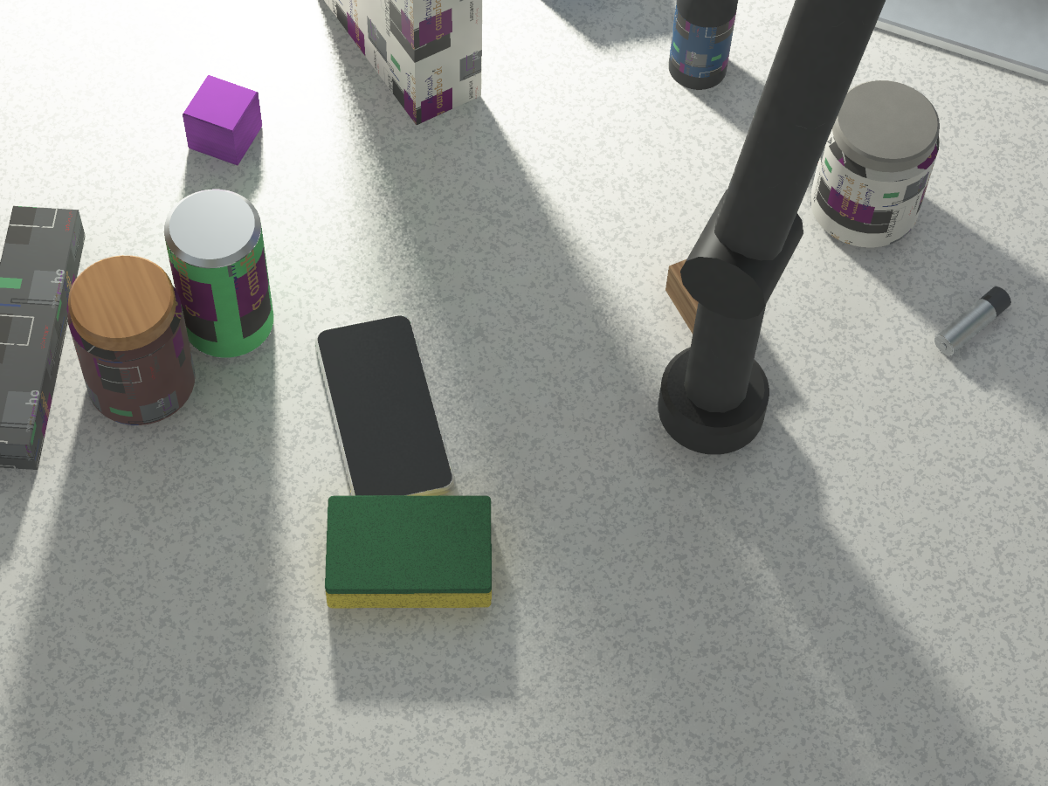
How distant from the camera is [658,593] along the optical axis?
1.422 m

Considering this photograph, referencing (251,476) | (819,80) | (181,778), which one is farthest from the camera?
(251,476)

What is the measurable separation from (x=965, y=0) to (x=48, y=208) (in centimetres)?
74.7

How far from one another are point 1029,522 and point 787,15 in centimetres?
48.4

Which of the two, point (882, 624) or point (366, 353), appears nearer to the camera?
point (882, 624)

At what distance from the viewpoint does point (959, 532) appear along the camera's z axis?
1.453 metres

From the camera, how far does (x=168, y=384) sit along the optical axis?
1447mm

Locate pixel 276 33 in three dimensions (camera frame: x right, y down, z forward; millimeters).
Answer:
(-198, -288, 1673)

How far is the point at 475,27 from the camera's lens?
5.155ft

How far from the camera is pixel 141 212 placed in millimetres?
1577

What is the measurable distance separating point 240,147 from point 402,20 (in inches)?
6.33

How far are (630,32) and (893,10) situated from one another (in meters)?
0.214

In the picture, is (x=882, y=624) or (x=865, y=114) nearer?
(x=882, y=624)

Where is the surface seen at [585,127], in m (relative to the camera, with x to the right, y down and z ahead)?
(0.048, -0.207, 1.631)

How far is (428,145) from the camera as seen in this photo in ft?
5.308

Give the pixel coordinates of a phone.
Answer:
[384, 409]

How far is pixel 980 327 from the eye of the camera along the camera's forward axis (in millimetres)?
1527

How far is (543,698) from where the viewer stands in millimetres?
1380
